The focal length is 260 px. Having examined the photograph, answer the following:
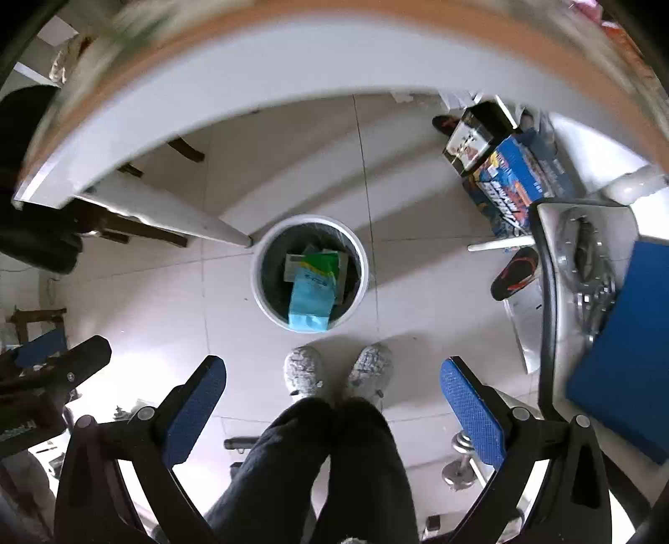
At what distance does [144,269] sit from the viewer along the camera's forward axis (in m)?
0.863

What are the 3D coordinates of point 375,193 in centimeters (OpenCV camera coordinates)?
(13.4, -28.9, 78.2)

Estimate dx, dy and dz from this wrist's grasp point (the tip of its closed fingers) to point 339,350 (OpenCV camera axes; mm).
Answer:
(16, 166, 652)

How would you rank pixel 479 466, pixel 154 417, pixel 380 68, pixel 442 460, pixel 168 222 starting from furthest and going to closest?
pixel 442 460
pixel 479 466
pixel 168 222
pixel 380 68
pixel 154 417

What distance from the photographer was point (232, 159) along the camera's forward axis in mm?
834

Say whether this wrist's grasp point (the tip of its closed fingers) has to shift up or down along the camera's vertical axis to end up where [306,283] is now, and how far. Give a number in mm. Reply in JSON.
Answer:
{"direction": "up", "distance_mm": 38}

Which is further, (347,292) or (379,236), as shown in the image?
(379,236)

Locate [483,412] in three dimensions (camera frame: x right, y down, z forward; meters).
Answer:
(0.052, 0.044, 0.070)

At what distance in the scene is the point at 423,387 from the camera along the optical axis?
2.468ft

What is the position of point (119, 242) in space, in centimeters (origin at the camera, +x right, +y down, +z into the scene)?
(-95.7, -18.9, 84.8)

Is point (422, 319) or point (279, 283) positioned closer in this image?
point (279, 283)

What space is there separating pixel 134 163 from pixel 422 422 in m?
1.680

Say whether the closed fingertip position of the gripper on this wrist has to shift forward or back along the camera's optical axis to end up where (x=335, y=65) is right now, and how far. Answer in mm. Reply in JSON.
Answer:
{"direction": "back", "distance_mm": 22}

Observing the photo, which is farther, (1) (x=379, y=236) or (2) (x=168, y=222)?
(1) (x=379, y=236)

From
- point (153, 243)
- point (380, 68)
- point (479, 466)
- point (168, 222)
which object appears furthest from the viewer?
point (153, 243)

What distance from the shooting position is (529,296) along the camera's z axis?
0.704 metres

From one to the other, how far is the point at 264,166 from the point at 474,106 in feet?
2.316

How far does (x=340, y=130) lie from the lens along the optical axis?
2.616ft

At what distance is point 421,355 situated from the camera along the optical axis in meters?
0.757

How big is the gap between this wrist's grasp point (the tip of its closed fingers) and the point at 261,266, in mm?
457

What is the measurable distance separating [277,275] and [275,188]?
0.359 metres

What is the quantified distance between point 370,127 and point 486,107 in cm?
41.6

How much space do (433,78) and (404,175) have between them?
0.714 metres

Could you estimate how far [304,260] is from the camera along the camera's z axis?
58.9 centimetres

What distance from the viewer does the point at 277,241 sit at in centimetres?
56.5

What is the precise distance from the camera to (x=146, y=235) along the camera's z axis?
638 millimetres

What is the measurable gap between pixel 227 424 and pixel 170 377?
30.0 cm
